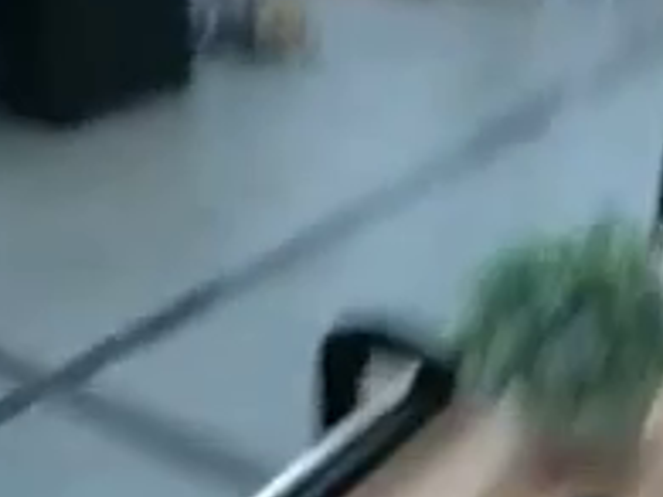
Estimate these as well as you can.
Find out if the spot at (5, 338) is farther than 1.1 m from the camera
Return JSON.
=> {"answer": true}
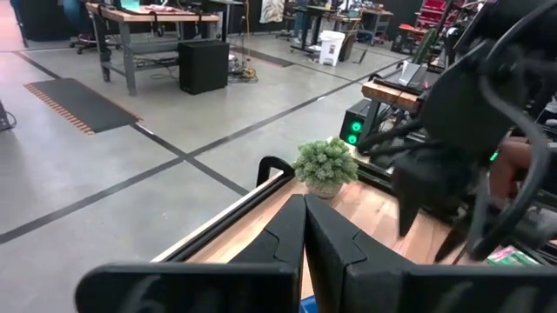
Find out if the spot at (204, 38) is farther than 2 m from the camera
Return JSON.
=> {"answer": true}
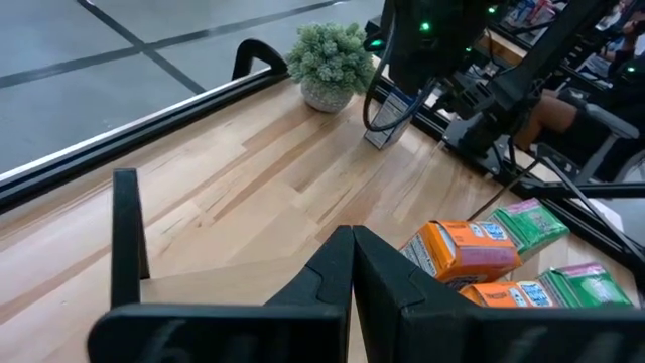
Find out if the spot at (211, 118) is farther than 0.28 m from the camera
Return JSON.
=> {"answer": true}
